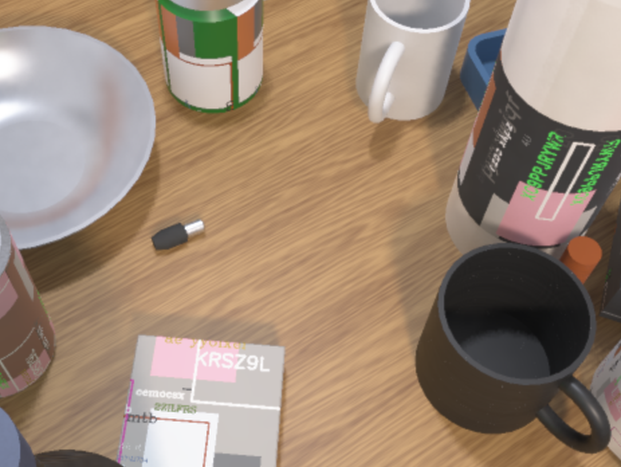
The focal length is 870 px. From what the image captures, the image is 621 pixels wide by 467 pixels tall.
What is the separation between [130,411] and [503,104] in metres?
0.260

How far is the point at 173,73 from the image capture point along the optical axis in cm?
59.2

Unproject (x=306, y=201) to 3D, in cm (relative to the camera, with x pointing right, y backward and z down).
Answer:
(-0.3, -58.6, -2.1)

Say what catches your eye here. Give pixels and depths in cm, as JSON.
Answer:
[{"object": "box", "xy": [203, 416], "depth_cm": 47.6}, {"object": "mug", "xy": [409, 48], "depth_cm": 56.5}]

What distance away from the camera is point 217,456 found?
46.5 cm

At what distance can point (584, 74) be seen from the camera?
403 mm

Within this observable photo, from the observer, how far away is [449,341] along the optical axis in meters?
0.454

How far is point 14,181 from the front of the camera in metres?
0.577

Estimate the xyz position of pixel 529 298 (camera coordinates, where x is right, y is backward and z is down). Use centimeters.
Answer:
(12.9, -52.1, 3.8)

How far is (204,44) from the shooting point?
55.4 cm

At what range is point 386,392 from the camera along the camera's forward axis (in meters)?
0.520

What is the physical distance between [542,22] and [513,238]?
0.523 feet

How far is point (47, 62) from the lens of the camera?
1.990 ft
